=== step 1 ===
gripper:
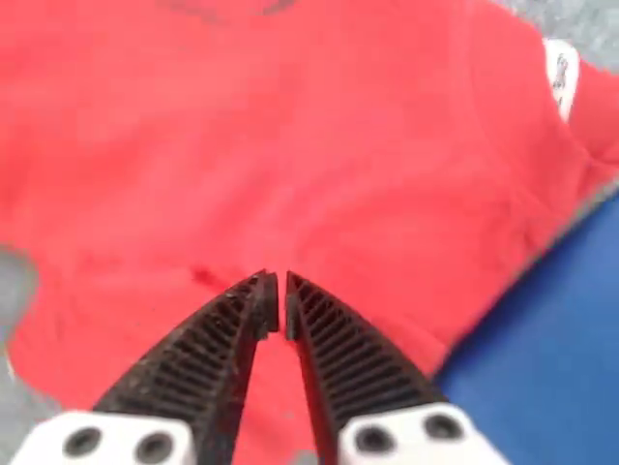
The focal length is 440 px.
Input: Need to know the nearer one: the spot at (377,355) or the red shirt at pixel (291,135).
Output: The spot at (377,355) is in front.
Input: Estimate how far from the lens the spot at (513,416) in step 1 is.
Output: It's roughly 6.1 inches from the lens.
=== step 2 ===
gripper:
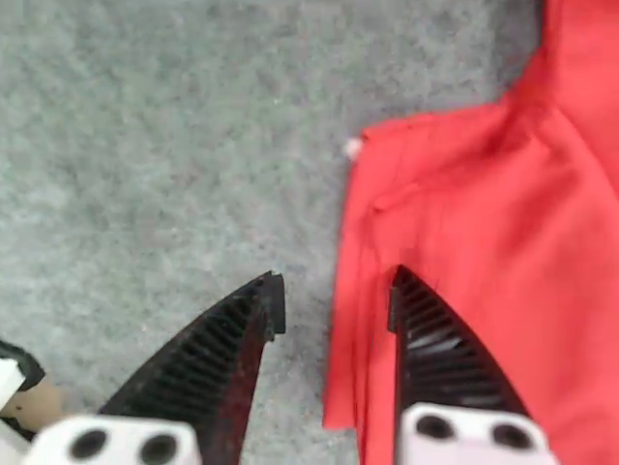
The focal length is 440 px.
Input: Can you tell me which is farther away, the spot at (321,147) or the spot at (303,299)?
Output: The spot at (303,299) lies farther out.
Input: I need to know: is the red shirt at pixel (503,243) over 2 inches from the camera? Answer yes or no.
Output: Yes.
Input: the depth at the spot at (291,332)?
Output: Somewhere near 5.5 inches.
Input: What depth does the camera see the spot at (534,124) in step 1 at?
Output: Estimated at 6.4 inches.
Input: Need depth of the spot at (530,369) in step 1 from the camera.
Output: About 6.2 inches from the camera.
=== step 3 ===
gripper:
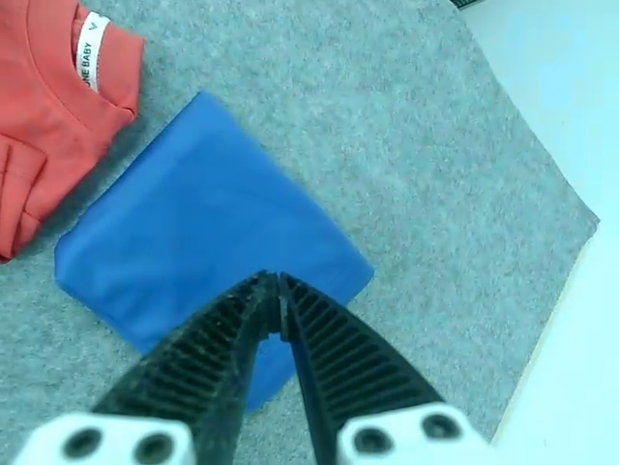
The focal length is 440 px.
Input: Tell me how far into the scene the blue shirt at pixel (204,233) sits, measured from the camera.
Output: Close to 10.6 inches.
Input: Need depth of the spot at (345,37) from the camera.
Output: 13.2 inches.
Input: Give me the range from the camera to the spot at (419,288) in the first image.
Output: Roughly 6.6 inches from the viewpoint.
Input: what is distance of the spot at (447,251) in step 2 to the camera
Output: I'd say 4.6 inches.
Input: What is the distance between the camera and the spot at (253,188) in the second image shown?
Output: About 4.6 inches.
